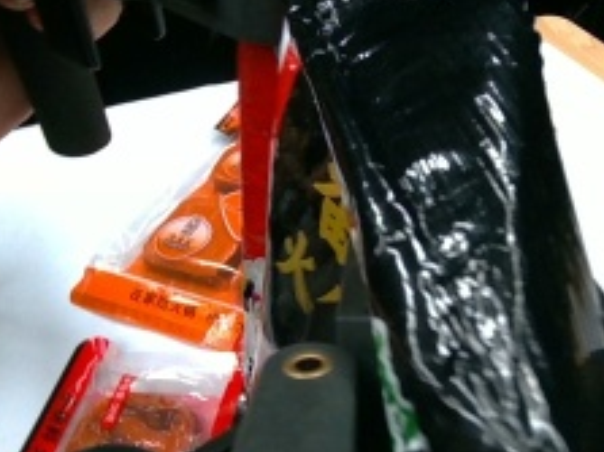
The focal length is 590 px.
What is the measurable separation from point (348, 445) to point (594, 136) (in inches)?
18.01

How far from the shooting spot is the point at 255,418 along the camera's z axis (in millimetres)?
65

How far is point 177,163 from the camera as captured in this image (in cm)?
47.1

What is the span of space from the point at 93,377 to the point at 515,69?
29.2cm

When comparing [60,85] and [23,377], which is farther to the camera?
[23,377]

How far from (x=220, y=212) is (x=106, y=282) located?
3.13 inches

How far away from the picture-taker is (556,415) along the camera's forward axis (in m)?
0.061

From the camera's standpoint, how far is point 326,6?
9.4cm

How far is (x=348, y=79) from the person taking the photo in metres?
0.086

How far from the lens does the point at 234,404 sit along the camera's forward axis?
30.3cm

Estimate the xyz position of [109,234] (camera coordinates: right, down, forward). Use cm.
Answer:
(-12.7, 0.5, 42.4)

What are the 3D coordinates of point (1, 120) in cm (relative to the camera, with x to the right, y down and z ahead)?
(-11.2, -4.0, 24.5)

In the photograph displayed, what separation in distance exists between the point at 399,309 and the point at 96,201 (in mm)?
413

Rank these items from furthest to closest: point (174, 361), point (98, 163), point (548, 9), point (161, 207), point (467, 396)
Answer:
1. point (548, 9)
2. point (98, 163)
3. point (161, 207)
4. point (174, 361)
5. point (467, 396)

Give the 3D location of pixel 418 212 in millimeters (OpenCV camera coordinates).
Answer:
(15, -2, 73)

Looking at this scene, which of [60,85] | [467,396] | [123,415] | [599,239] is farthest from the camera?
[599,239]

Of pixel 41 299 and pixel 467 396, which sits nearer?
pixel 467 396

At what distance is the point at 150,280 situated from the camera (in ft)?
1.228

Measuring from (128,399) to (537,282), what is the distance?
27.5 centimetres

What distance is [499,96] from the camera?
0.081 metres

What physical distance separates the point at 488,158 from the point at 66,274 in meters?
0.370

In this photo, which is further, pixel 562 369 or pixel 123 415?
pixel 123 415

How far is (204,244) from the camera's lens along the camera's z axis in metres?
0.374
